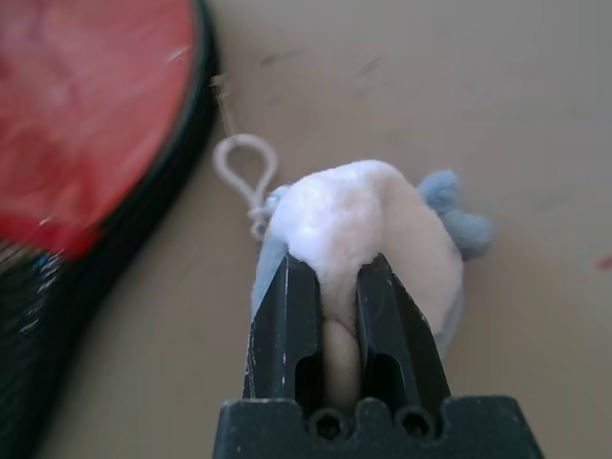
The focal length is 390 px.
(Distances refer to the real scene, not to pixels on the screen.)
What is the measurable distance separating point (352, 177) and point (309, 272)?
0.032 meters

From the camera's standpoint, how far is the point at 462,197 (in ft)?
0.561

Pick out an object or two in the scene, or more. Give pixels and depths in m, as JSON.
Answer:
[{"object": "fluffy white pom-pom", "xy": [368, 228], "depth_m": 0.103}]

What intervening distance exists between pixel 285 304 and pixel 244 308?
0.087m

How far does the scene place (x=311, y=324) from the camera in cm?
8.2

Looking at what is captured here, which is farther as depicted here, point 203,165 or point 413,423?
point 203,165

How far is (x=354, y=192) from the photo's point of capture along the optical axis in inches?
4.22

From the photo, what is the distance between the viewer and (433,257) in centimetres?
11.8

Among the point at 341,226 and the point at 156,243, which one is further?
the point at 156,243

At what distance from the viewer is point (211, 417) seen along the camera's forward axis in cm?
15.9

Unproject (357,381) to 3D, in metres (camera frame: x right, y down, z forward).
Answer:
(0.011, 0.034, 0.087)

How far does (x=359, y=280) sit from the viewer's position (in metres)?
0.097

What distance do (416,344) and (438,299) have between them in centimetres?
3.9

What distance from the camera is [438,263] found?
0.118m

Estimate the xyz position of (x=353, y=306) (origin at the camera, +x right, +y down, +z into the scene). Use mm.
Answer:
(12, 19, 97)

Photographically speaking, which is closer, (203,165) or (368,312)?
(368,312)

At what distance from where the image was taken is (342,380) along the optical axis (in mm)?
86
